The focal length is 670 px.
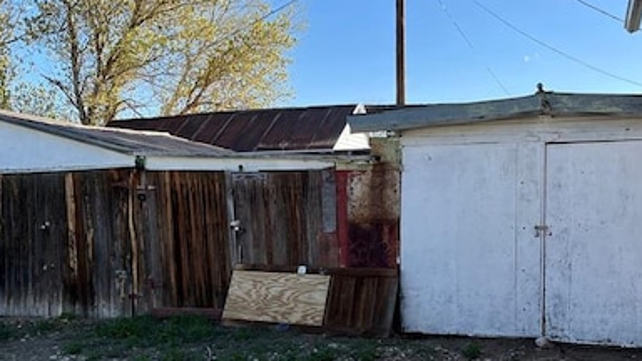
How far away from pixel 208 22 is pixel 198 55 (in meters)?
0.94

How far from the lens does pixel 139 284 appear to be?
8.01 m

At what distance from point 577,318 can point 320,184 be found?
2.88 meters

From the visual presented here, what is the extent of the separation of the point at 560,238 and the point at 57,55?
14277mm

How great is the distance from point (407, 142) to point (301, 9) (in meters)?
11.9

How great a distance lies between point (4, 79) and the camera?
16.0 m

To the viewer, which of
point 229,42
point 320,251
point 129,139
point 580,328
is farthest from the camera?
point 229,42

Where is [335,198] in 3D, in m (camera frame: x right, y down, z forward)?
(0.15, 0.19, 7.36)

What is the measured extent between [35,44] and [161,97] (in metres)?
3.46

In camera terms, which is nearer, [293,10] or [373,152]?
[373,152]

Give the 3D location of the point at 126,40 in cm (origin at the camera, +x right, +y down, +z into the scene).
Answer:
(-493, -353, 1655)

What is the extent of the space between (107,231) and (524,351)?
197 inches

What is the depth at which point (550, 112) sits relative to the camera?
6163mm

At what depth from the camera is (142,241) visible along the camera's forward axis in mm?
8006

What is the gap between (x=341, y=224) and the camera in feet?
24.1

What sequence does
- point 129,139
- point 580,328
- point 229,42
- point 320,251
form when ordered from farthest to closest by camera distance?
point 229,42, point 129,139, point 320,251, point 580,328

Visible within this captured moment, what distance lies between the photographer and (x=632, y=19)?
150 inches

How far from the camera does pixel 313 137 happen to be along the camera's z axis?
1263cm

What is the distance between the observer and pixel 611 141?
6174 mm

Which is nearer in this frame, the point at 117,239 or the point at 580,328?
the point at 580,328

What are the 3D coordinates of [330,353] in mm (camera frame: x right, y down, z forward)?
(75, 1518, 5896)

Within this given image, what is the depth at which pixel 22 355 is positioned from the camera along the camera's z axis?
6.64 meters

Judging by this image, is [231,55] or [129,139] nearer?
[129,139]
